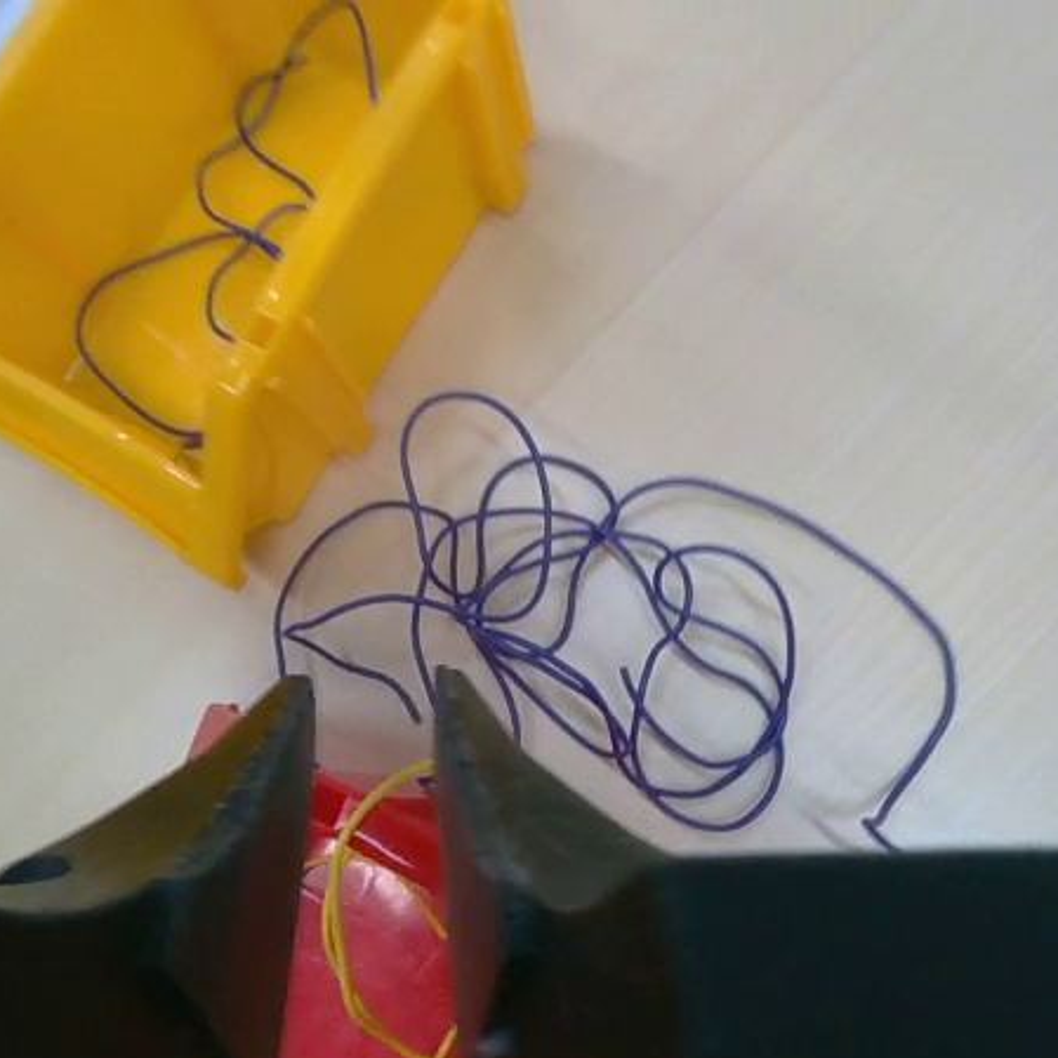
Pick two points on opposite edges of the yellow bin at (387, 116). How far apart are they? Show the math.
Physical size: about 13.2 cm
Edges: (3, 49), (411, 324)
Apparent size = sqrt((411 - 3)^2 + (324 - 49)^2) = 492 px
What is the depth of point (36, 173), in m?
0.266
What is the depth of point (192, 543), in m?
0.253
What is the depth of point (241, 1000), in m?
0.086
